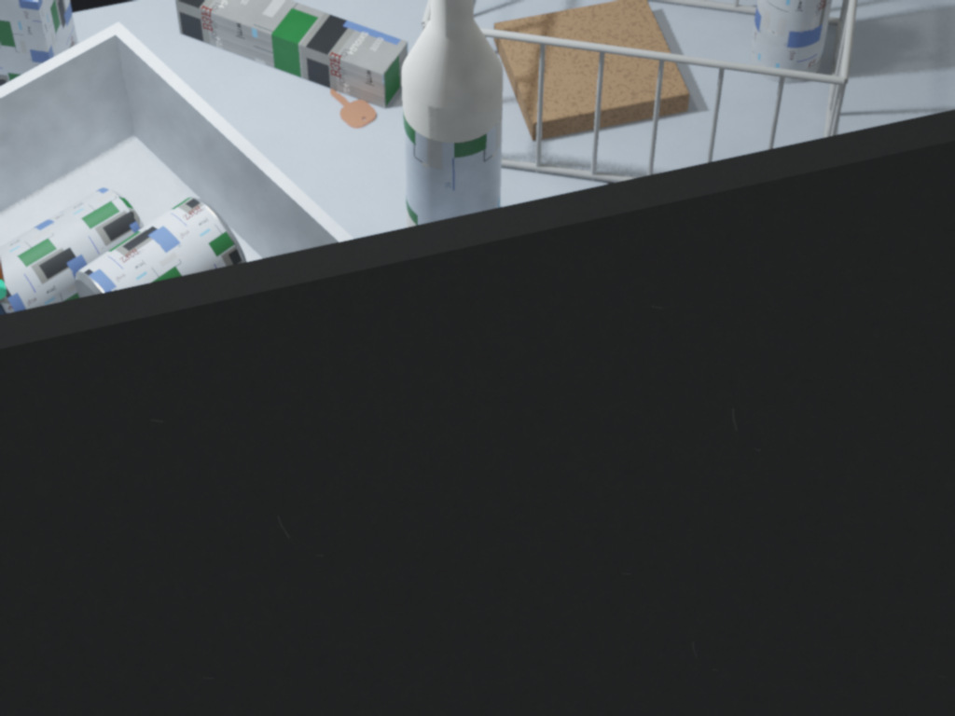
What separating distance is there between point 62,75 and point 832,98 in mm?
642

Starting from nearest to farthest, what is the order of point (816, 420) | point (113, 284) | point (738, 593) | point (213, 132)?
point (816, 420), point (738, 593), point (113, 284), point (213, 132)

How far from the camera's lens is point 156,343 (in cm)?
100.1

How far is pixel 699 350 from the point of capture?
1.135 metres

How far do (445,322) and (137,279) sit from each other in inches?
21.14

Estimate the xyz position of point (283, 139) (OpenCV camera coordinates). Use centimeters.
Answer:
(-16.5, -18.5, 179.4)

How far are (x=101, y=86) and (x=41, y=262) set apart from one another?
7.22 inches

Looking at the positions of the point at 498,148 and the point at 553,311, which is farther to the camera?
the point at 498,148

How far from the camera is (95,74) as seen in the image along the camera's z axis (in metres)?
1.712

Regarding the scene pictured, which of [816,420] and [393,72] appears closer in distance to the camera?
[816,420]

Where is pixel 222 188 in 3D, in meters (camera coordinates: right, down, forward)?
(-0.205, -0.136, 1.697)

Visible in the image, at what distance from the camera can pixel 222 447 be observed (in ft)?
3.545

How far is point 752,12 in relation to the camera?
6.182 ft

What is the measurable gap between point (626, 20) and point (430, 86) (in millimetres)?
353

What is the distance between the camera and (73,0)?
221.9 cm

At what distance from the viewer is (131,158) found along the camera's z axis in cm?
177.6

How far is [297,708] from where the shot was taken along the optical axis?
131.5cm
